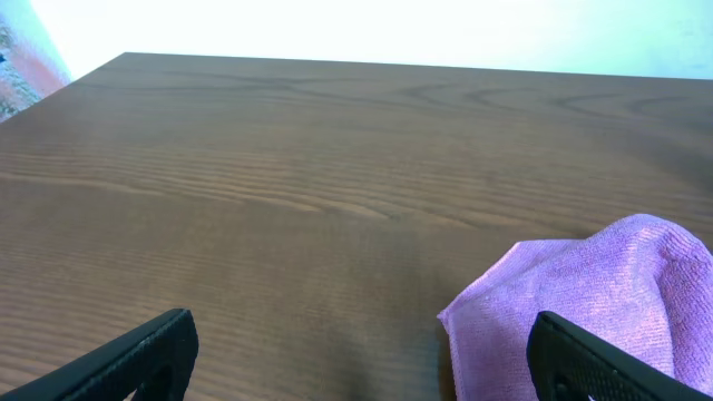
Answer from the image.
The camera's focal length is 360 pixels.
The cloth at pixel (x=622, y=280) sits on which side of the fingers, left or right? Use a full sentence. Relative to the end effector, the cloth at pixel (x=622, y=280) falls on the right.
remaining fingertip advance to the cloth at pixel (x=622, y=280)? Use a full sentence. The forward offset of the cloth at pixel (x=622, y=280) from the gripper's fingertips along the tool axis is 3.2 in.
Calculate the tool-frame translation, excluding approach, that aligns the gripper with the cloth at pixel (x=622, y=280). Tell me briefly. The gripper should go 5.5 in right and 1.9 in down.
